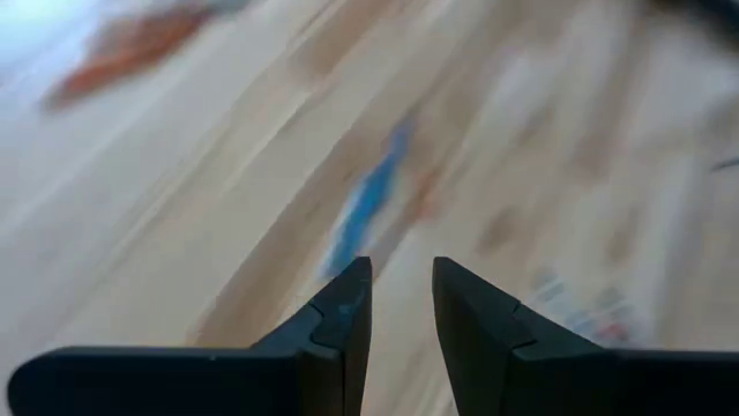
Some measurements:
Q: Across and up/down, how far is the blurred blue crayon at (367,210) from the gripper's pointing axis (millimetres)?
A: In the gripper's own frame, pointing the fingers straight at the blurred blue crayon at (367,210) calls for a shift of 14mm to the left and 45mm down.
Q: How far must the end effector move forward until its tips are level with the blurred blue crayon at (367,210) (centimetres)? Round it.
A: The approach-axis offset between the TCP and the blurred blue crayon at (367,210) is 18cm.
